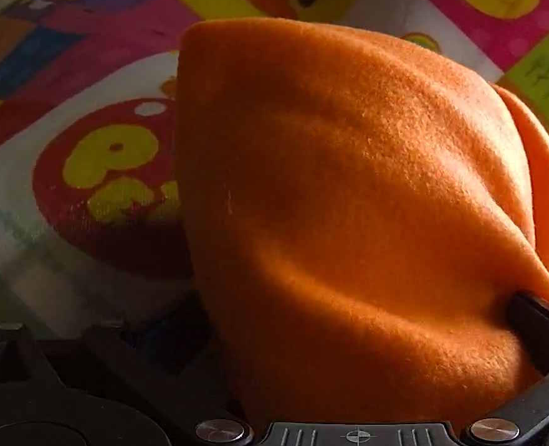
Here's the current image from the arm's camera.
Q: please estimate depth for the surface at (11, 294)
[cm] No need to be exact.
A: about 16 centimetres
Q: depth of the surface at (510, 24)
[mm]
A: about 431 millimetres
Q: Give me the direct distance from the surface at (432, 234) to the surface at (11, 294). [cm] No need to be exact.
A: about 15 centimetres
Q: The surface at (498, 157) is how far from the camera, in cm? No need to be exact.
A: about 13 centimetres
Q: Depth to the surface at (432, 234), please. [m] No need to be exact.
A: about 0.12 metres
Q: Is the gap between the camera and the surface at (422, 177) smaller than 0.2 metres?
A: yep
